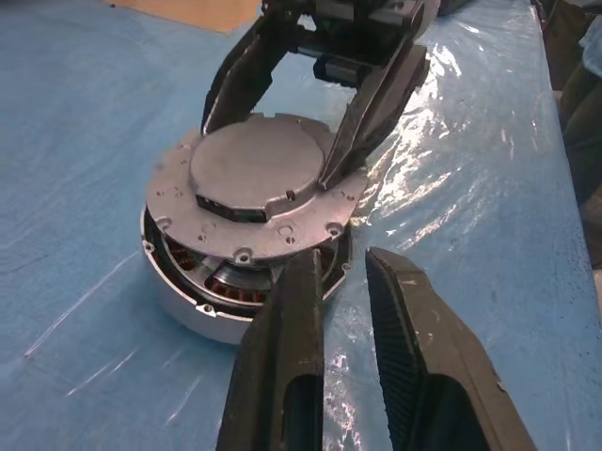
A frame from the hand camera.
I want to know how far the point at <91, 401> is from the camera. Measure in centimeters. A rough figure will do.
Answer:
Somewhere near 14 cm.
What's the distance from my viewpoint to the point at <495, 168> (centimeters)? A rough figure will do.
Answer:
Close to 28 cm.
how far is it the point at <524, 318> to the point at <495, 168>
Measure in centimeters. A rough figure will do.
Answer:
That's roughly 13 cm.
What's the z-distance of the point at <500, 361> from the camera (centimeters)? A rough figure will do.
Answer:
It's 17 cm away.
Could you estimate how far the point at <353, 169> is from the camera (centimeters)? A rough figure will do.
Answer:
15 cm, roughly.
